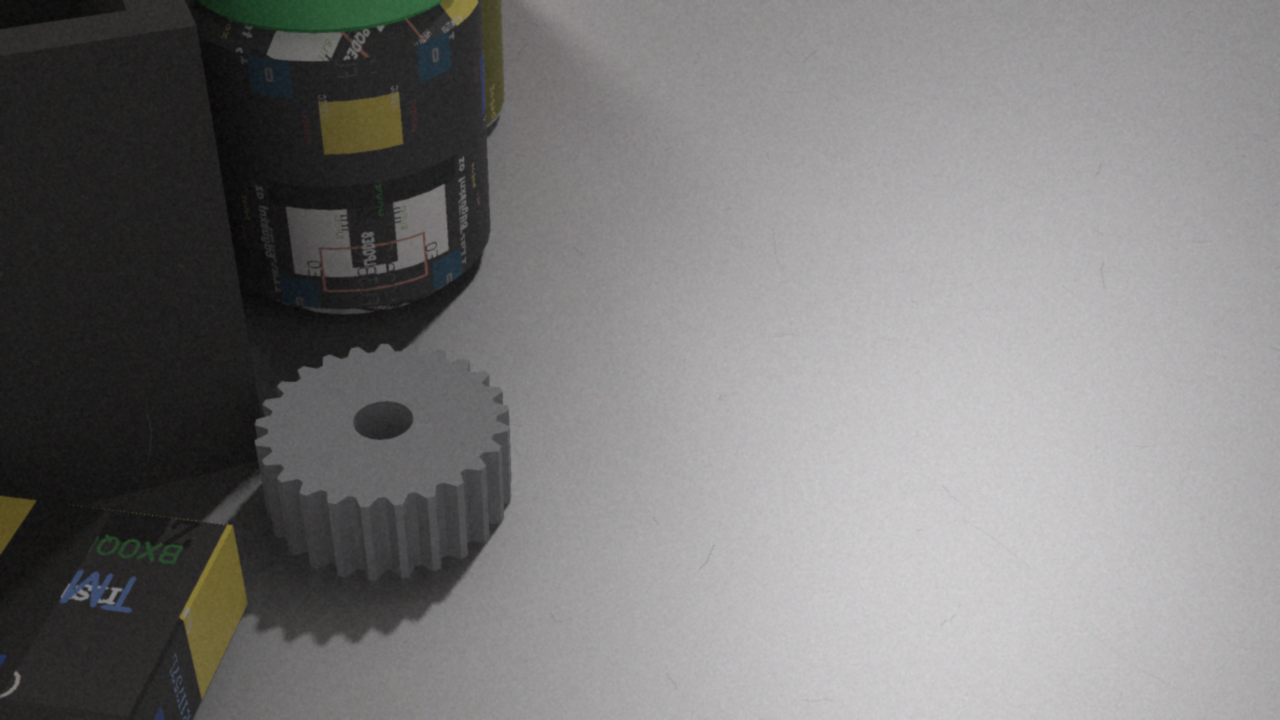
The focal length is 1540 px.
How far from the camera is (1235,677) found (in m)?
0.344

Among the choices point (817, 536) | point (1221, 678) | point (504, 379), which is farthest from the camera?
point (504, 379)

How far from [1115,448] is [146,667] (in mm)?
247

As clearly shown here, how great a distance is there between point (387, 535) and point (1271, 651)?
0.204 metres

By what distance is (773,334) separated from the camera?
0.441m

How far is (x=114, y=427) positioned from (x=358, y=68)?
0.352 feet

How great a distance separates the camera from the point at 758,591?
36.2 cm

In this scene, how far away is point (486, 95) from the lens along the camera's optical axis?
1.688 feet

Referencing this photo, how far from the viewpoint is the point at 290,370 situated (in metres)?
0.422

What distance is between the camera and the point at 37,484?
14.56 inches

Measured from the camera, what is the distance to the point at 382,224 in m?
0.421

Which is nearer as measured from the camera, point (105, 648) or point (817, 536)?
point (105, 648)

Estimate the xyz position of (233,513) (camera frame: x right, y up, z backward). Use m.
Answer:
(-0.100, -0.038, -0.378)

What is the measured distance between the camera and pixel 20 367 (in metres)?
0.350

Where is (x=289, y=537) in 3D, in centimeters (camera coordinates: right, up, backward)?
(-8.3, -4.2, -36.4)

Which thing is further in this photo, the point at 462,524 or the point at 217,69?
the point at 217,69

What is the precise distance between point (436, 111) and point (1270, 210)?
10.79 inches

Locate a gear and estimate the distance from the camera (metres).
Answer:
[387, 482], 0.353 metres
